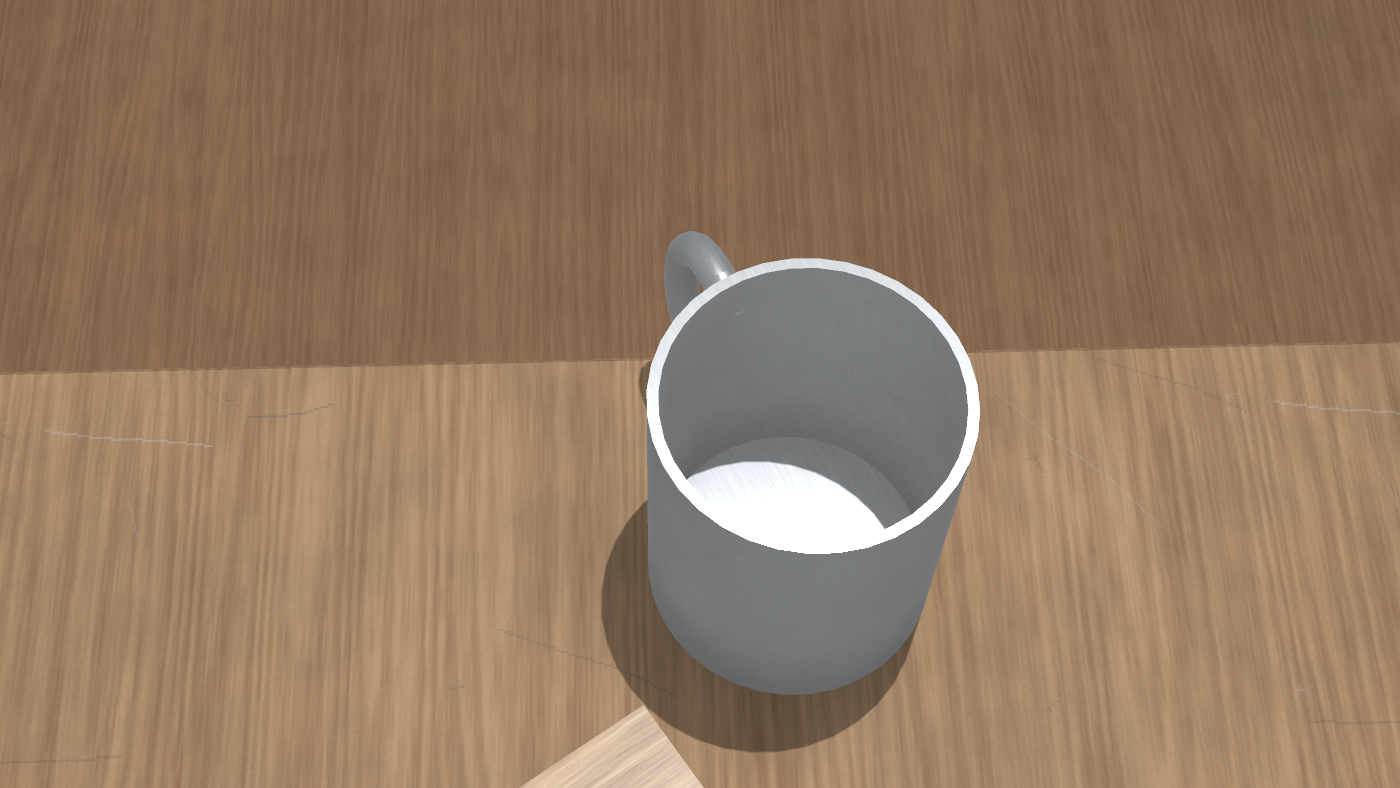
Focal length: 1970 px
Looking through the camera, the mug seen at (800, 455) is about 60 centimeters away.
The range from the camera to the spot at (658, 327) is 154 centimeters.
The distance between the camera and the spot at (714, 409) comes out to 57 centimeters.
